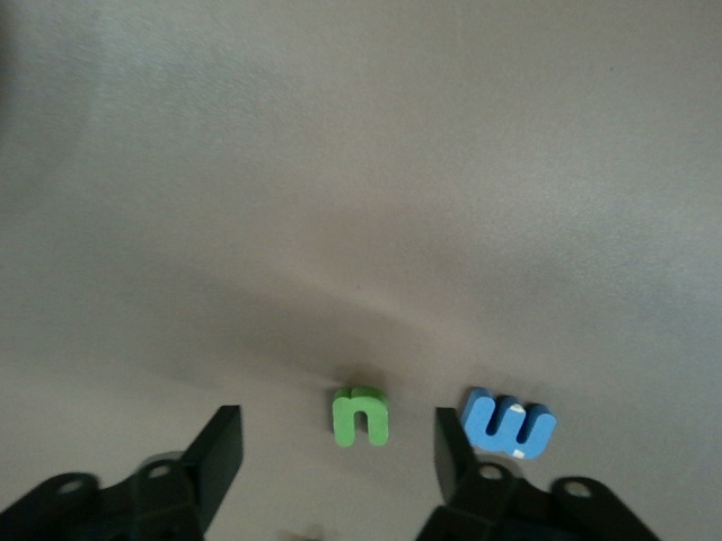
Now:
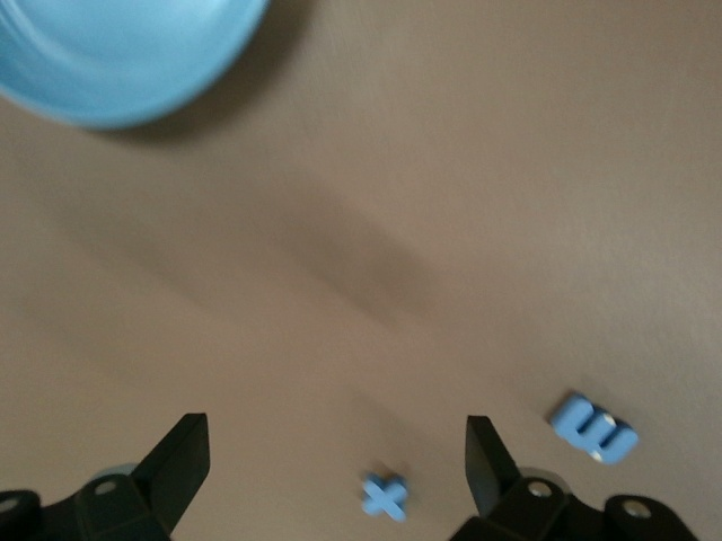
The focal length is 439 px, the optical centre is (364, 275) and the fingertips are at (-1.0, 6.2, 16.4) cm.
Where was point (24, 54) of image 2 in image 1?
out of view
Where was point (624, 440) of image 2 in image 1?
[540, 426]
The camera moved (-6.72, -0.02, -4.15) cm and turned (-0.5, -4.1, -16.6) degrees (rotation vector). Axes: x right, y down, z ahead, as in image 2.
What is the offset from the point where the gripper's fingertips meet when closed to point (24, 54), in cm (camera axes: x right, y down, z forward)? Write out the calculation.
Match in image 1: out of view, so can't triangulate
Estimated depth ≈ 21.9 cm
Right of the camera ≈ -17.1 cm
Down from the camera ≈ -11.1 cm
From the fingertips = (right, down, depth) − fingertips = (-17.1, -11.1, 21.9) − (-1.0, 6.2, 16.4) = (-16.1, -17.3, 5.5) cm
Would the fingertips close on that exact spot? no
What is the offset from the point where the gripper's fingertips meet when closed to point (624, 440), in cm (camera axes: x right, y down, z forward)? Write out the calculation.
Match in image 1: (540, 426)
Lens distortion: small
Corrected for the turn = (540, 426) rotated by (0.5, 4.1, 16.6) degrees = (524, 476)
Shift in x = 524 − 624 = -100 px
Pixels from centre = 524 − 364 = 160 px
Depth = (focal length × move right − pixels from centre × move ahead) ÷ shift = (439 × (-6.72) − 160 × (-4.15)) ÷ (-100) = (-2950.08 − (-664)) ÷ (-100) = -2286.08 ÷ (-100) = 22.9 cm
Right of the camera ≈ 13.7 cm
Down from the camera ≈ 8.7 cm
From the fingertips = (right, down, depth) − fingertips = (13.7, 8.7, 22.9) − (-1.0, 6.2, 16.4) = (14.7, 2.5, 6.5) cm
Would the fingertips close on that exact spot? no
